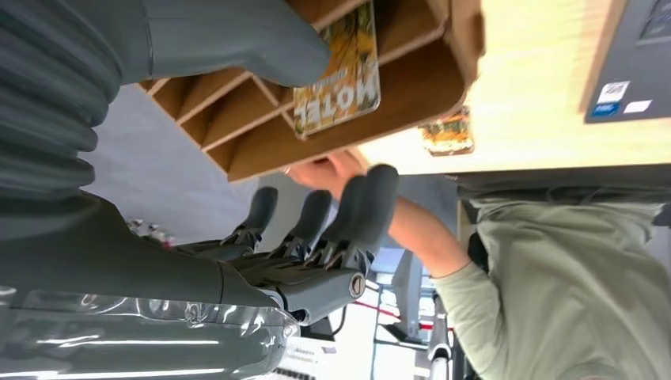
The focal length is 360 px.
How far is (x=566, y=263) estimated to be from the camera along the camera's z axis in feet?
2.029

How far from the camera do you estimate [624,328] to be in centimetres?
54.4

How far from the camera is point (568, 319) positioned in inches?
22.65

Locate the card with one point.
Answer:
[339, 67]

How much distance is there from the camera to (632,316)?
21.53 inches
